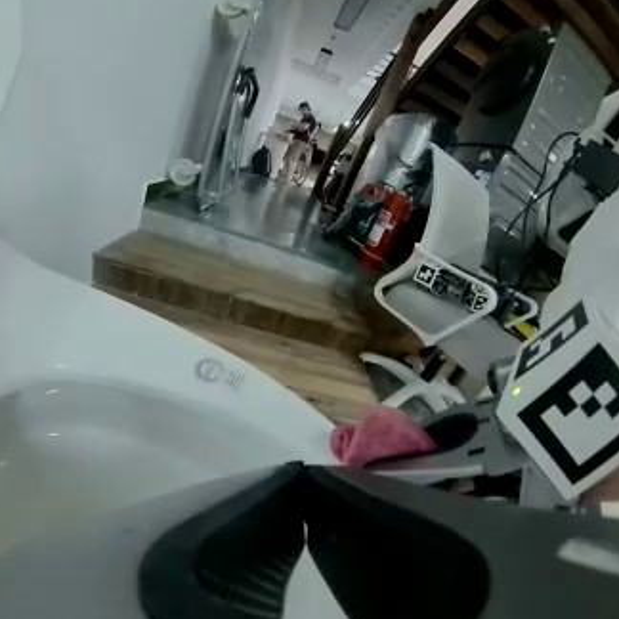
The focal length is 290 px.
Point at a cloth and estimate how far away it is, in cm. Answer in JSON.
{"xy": [383, 440], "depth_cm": 20.2}
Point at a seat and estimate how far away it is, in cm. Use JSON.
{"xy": [130, 363], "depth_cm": 25.1}
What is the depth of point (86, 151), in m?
0.617
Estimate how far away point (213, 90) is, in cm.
133.3
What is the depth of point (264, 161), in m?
4.121
